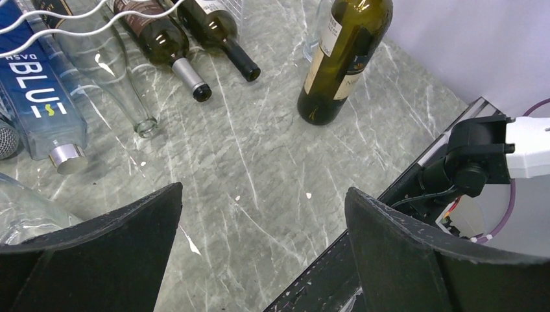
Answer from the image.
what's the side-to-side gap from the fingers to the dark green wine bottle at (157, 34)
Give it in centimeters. 17.4cm left to line up with the dark green wine bottle at (157, 34).
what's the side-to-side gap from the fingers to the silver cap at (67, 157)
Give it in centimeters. 23.6cm left to line up with the silver cap at (67, 157).
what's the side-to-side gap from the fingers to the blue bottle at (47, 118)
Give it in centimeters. 25.7cm left to line up with the blue bottle at (47, 118).
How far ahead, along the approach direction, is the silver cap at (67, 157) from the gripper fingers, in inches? 4.8in along the approach axis.
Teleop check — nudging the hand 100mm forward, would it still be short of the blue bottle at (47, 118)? Yes
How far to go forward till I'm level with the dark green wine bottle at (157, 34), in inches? Approx. 12.9in.
